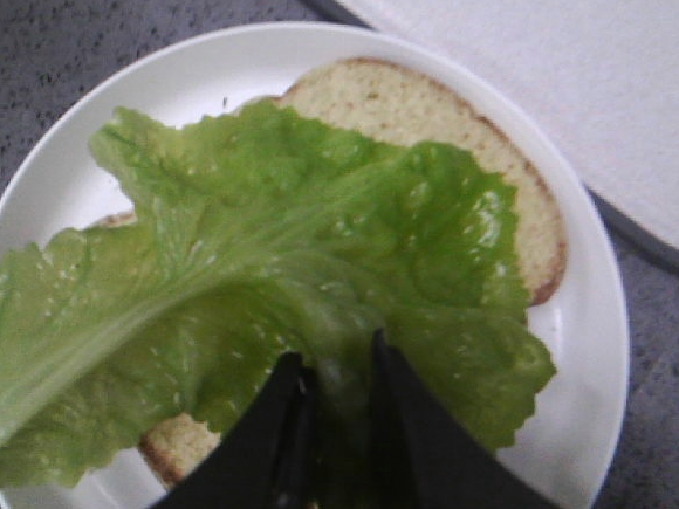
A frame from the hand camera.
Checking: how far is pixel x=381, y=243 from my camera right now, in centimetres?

14.0

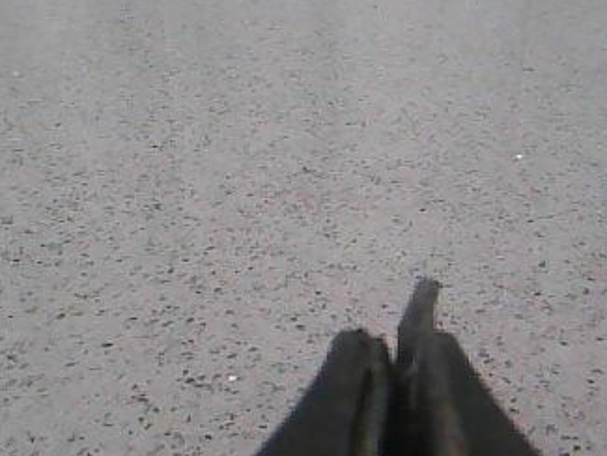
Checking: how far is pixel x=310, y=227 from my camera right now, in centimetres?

33.0

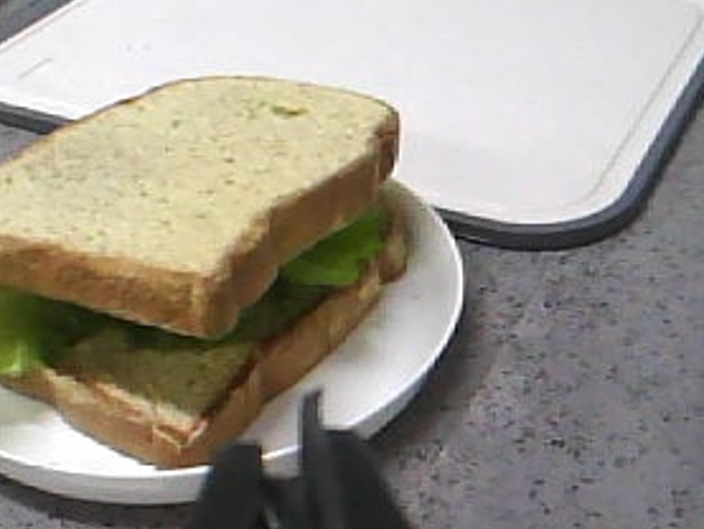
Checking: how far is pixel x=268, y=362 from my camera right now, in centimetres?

36.5

